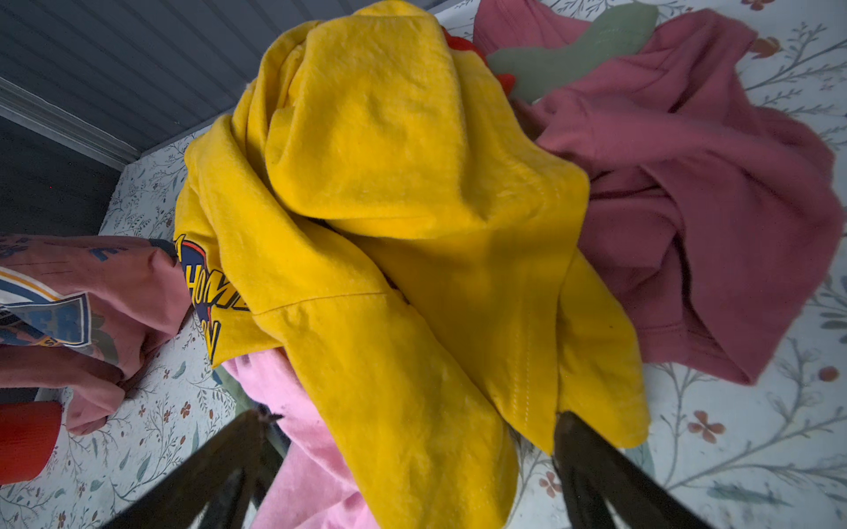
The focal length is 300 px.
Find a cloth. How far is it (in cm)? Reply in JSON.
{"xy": [436, 201], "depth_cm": 12.9}
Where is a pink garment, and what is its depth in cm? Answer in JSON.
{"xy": [716, 217], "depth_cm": 13.6}
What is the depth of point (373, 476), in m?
0.143
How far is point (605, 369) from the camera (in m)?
0.152
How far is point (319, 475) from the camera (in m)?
0.199
